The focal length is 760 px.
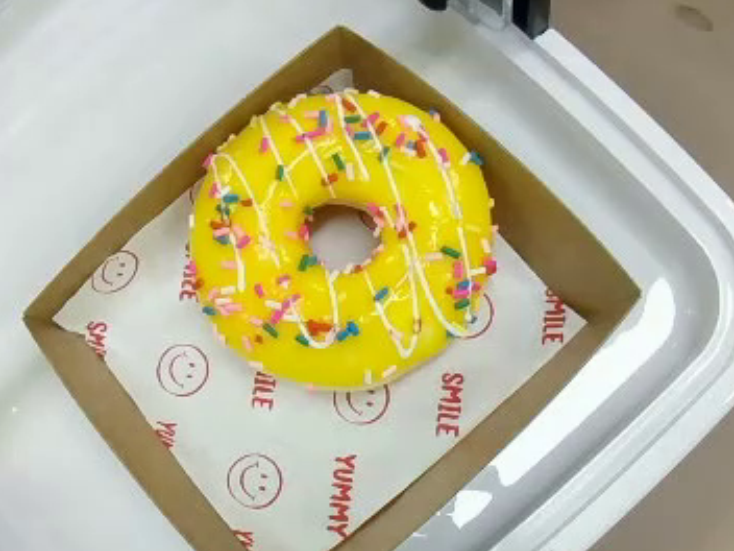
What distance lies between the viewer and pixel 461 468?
220 mm

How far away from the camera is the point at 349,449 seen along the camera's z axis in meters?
0.235

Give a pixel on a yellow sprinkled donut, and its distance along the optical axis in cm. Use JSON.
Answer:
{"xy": [343, 236], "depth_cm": 25.2}

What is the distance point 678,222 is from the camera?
227 millimetres

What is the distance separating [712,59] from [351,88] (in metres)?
0.141

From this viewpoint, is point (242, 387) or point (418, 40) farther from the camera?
point (418, 40)

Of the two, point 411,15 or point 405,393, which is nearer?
point 405,393

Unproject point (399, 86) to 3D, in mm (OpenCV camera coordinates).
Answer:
(11, -61, 240)

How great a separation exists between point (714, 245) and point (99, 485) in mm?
218

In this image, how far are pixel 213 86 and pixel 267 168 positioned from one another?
70 millimetres

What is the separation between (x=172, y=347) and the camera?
248mm

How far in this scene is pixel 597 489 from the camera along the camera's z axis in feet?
0.680

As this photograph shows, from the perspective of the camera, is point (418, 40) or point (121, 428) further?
point (418, 40)

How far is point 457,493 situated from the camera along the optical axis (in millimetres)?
214

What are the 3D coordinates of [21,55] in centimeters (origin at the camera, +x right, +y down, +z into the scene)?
(-14.2, -9.6, 28.7)

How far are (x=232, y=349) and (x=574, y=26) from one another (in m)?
0.176

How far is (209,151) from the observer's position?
0.240 meters

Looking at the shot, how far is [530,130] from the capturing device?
255mm
